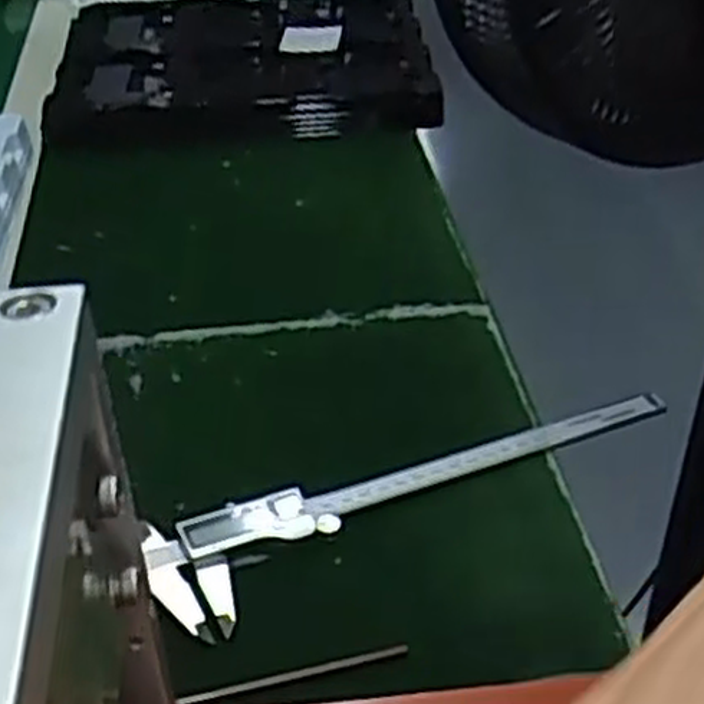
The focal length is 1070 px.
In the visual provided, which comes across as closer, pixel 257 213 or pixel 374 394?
pixel 374 394

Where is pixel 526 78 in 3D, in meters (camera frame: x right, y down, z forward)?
(0.100, -0.152, 0.638)

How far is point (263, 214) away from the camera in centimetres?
79.8

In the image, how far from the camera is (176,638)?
43.9cm

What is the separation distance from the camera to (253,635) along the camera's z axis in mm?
445

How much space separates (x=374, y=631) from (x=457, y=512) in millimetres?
88

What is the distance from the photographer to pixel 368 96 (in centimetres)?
88.8

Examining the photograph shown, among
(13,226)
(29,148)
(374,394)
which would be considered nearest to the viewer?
(374,394)

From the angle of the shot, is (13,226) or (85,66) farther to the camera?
(85,66)

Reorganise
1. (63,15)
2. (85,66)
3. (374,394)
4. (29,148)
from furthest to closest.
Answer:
(63,15) → (85,66) → (29,148) → (374,394)

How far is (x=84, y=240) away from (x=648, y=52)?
0.38m

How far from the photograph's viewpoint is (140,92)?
0.92 m

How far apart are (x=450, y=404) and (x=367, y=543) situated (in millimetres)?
129

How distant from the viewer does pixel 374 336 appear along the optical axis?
24.89 inches

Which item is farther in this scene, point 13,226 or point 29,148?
point 29,148

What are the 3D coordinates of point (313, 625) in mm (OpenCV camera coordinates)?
(-16, 117, 447)

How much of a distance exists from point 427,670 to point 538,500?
12.0 centimetres

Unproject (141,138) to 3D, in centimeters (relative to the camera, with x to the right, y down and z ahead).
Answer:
(-16.5, -16.2, 87.5)

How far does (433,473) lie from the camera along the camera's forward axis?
20.82 inches

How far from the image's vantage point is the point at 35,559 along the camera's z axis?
0.473ft

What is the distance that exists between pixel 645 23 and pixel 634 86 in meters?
0.03

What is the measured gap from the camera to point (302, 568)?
476 millimetres

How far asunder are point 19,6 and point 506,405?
82.6cm
